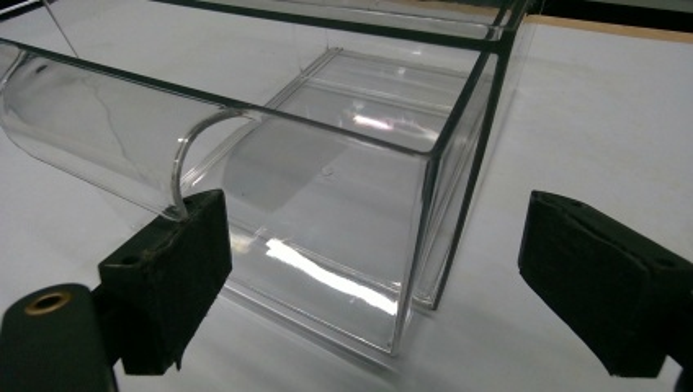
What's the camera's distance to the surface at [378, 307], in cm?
The depth is 14.8 cm.

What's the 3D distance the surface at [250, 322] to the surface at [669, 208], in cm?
Looks like 20.8 cm.

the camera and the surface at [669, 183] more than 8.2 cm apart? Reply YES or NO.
YES

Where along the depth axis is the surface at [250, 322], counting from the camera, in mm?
The surface at [250, 322] sits about 147 mm away.

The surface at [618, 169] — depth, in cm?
Depth: 19.5 cm.

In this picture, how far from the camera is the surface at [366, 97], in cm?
Somewhere near 25.3 cm.

